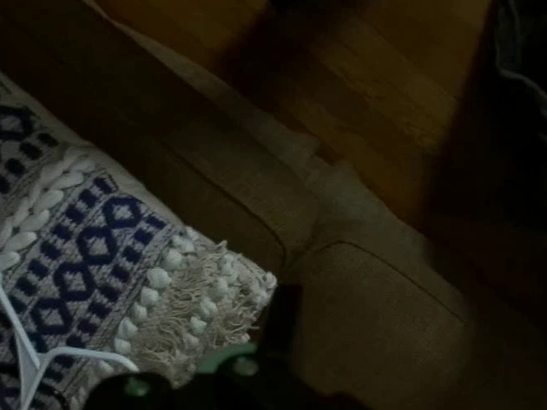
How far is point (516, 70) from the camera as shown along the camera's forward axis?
3.016 ft

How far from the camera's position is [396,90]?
3.460 feet

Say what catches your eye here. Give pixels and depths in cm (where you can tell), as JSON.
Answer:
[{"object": "white coat hanger", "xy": [30, 367]}, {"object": "fringed blue-and-white cushion", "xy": [98, 239], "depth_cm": 57.4}]

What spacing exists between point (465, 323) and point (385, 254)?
12.5 centimetres

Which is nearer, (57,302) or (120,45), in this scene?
(57,302)

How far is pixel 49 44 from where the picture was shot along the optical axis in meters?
0.67

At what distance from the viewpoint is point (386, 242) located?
2.367 feet

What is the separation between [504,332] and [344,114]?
509 millimetres

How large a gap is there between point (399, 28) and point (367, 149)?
213 mm

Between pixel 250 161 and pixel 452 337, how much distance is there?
31.1 cm

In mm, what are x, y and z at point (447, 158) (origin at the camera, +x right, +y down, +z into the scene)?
(313, -84, 1060)

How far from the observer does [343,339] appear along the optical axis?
684mm

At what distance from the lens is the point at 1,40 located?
0.66 metres

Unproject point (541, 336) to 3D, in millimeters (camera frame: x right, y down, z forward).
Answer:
(457, 224, 974)

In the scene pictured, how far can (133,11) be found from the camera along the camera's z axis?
44.03 inches

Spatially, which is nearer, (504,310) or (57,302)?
(57,302)

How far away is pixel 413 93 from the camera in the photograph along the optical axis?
1049 millimetres

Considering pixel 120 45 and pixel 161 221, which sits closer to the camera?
pixel 161 221
